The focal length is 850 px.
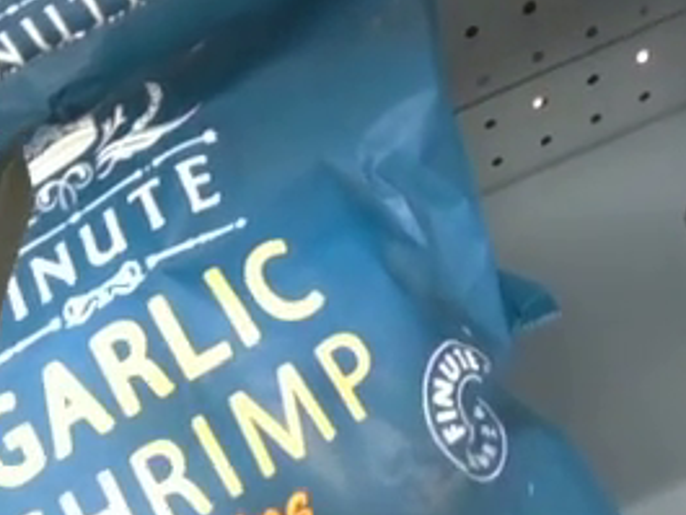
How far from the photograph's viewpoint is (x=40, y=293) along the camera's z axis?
0.186 meters

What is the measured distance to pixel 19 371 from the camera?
0.184 meters

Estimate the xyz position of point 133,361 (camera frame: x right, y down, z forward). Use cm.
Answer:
(-4.4, 2.2, 17.8)

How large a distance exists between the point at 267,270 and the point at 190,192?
2.4 centimetres

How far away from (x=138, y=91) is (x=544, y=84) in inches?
8.28

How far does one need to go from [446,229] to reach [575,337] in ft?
0.447

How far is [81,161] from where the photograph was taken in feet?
0.637

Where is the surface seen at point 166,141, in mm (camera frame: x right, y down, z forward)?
(-40, -27, 189)

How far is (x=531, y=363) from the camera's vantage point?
0.339 meters

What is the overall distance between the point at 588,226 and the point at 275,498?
0.771 feet

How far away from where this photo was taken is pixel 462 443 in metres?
0.191

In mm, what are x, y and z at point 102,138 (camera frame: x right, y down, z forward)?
(-56, -28, 195)

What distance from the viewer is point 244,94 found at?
196 mm

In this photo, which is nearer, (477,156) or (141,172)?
(141,172)

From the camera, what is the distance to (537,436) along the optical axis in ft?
0.706

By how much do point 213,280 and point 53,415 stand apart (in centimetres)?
4.5

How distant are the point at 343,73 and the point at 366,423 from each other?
8.4cm

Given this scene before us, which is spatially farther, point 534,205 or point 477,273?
point 534,205

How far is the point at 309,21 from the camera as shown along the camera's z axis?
207 millimetres

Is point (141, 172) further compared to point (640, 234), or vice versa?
point (640, 234)

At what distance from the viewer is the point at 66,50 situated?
0.207 meters
